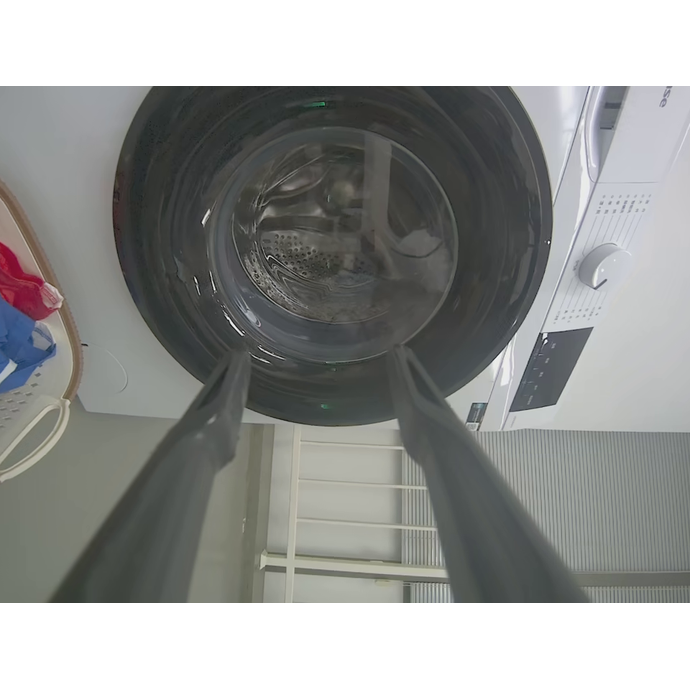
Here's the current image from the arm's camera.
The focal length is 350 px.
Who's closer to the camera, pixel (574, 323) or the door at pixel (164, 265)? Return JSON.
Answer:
{"answer": "door at pixel (164, 265)"}
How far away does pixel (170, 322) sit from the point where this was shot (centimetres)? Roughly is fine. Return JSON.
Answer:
{"answer_cm": 45}
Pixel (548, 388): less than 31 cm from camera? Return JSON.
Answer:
{"answer": false}
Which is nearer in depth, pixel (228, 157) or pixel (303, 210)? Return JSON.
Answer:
{"answer": "pixel (228, 157)"}
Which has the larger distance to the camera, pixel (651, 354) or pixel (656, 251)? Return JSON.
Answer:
{"answer": "pixel (651, 354)"}
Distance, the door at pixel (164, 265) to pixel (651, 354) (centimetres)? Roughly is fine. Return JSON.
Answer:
{"answer_cm": 74}
